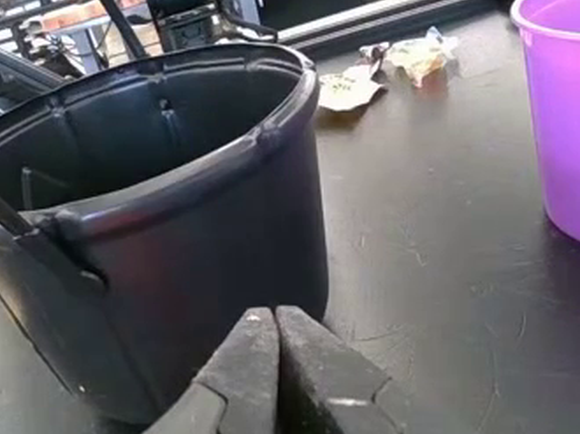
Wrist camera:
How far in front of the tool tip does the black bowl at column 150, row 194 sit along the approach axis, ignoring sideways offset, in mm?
Something like 75 mm.
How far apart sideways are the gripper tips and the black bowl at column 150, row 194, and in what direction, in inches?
Close to 1.2 in left.
